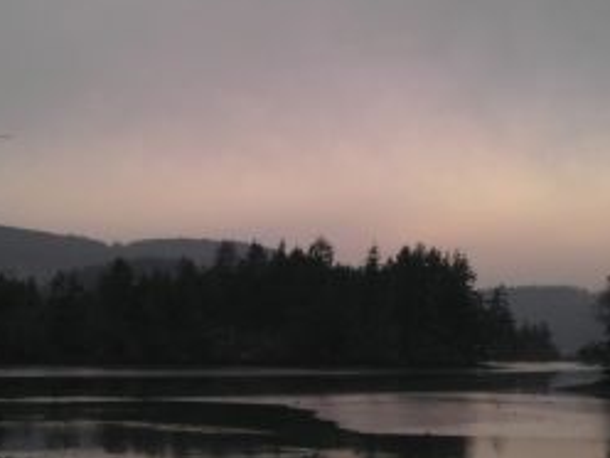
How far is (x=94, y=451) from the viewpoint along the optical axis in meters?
35.6

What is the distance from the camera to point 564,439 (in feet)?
142

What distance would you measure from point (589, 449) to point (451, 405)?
2661 cm

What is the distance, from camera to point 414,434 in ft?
142

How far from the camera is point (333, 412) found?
56033 millimetres

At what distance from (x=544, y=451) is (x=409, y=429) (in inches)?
323

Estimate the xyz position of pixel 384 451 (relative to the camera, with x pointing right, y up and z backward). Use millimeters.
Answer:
(2627, -7327, -36452)

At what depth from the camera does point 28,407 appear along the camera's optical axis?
55.8 meters

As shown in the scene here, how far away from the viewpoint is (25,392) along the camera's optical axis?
70229 mm

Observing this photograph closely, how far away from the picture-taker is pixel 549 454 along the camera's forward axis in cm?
3774

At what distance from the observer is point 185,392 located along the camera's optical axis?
73852 mm

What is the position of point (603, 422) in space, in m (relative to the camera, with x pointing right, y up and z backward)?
(14.11, -9.13, -52.52)

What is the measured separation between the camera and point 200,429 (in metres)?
44.0

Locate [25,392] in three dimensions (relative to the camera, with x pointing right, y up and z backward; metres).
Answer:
(-17.76, -10.41, -70.23)
